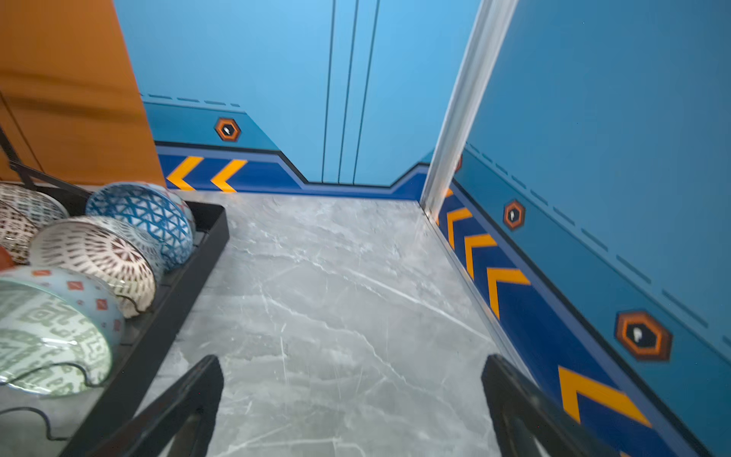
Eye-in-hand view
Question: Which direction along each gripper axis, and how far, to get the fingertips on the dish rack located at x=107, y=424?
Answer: Left: 18.5 cm, then down: 12.7 cm, then forward: 4.7 cm

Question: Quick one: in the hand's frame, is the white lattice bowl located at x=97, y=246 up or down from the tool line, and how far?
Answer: Down: 7.1 cm

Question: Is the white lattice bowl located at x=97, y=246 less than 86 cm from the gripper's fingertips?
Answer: Yes

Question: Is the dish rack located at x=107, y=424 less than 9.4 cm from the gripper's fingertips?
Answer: No

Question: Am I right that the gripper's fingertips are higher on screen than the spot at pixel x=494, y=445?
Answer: Yes

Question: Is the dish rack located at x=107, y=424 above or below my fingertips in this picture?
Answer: Below

